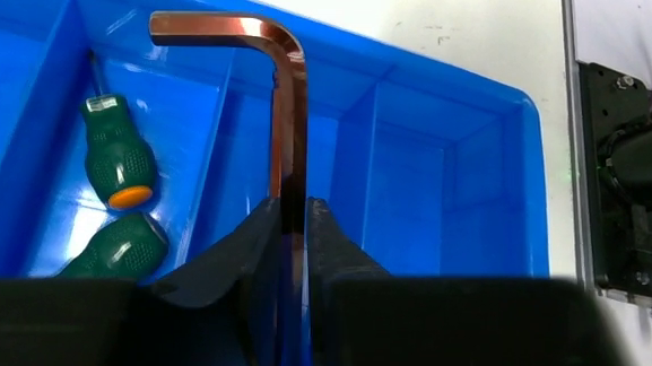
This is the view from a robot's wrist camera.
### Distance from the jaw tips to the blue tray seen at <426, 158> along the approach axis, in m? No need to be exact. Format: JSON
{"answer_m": 0.12}

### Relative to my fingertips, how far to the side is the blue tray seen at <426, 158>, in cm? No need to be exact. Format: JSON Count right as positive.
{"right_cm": 9}

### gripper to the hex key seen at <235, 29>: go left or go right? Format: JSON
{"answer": "left"}

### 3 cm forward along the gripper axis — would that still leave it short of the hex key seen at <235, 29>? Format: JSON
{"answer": false}

